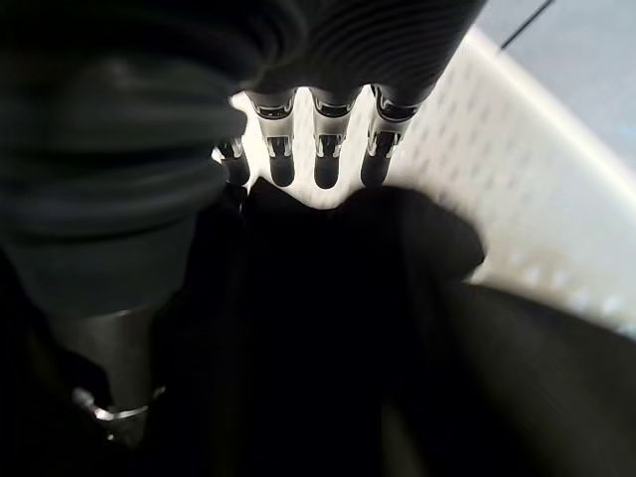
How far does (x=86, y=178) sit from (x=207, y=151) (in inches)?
0.80

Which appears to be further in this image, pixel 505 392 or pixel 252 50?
pixel 505 392

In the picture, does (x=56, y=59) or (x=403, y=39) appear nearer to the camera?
(x=56, y=59)

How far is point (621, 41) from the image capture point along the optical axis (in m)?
0.336

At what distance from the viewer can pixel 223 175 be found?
0.219ft

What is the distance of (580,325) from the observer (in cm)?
11.0

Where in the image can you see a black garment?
[328,327]

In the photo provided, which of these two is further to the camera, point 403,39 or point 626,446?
point 626,446

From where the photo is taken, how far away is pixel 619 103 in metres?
0.343

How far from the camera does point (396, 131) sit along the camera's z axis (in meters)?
0.120

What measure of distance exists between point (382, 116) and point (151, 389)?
0.359 feet

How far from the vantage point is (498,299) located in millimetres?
118

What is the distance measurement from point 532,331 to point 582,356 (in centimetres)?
1.9

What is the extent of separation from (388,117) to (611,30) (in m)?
0.439

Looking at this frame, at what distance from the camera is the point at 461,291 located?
0.387 ft

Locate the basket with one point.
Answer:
[556,199]

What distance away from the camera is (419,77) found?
3.25 inches

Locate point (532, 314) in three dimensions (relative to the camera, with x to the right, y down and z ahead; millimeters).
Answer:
(79, 21, 109)

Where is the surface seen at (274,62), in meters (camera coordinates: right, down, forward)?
(-0.006, -0.039, 0.064)
